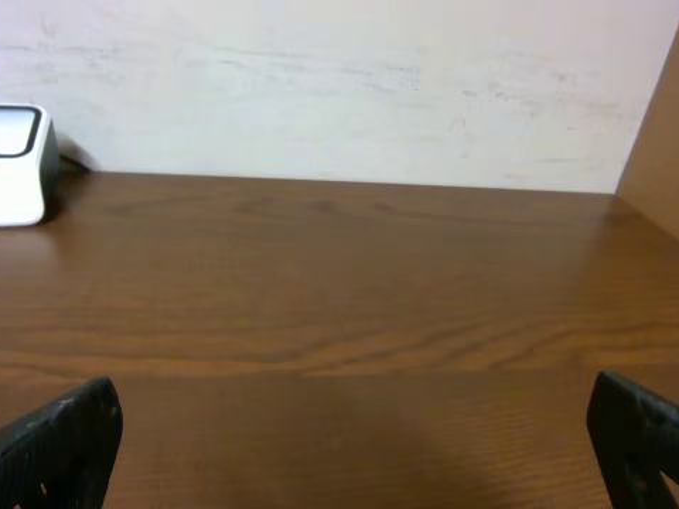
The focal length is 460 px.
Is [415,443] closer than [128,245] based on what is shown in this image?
Yes

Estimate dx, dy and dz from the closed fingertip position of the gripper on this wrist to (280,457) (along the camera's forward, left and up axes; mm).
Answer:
(167, 35, -81)

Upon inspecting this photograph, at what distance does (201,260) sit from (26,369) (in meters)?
0.163

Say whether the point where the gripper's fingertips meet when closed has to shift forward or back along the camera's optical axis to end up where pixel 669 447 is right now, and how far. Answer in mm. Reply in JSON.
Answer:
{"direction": "back", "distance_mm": 22}

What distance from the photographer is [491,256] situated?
482 millimetres

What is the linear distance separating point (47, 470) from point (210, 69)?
0.529m

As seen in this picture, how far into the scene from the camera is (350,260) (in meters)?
0.449

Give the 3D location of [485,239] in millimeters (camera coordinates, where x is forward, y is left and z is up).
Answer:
(512, -164, 17)

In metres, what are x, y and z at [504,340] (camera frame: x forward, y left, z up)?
(0.367, -0.133, -0.069)

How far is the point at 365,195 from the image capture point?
0.585 meters

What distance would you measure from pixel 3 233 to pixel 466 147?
53.3cm

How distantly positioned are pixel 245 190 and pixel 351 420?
353 millimetres

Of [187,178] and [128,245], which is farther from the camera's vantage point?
[187,178]

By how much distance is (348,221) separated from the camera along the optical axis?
0.519 m

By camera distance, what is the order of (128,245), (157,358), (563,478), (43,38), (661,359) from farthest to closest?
(43,38) > (128,245) > (661,359) > (157,358) > (563,478)

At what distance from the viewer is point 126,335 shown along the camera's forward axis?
335 millimetres

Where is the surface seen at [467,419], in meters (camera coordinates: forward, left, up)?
(0.297, -0.083, -0.107)

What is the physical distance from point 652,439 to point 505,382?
0.872 feet

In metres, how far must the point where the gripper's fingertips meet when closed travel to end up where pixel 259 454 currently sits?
0.192

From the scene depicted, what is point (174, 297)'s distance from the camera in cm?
37.7

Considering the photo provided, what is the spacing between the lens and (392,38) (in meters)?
0.531

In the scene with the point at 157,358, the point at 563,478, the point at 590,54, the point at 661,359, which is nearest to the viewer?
the point at 563,478

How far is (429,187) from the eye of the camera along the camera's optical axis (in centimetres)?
62.7

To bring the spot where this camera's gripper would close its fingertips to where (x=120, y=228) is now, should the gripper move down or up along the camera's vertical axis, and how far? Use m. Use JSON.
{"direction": "up", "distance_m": 0.061}

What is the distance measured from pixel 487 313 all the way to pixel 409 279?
77 millimetres

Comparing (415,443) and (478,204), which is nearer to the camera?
(415,443)

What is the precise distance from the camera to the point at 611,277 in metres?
0.468
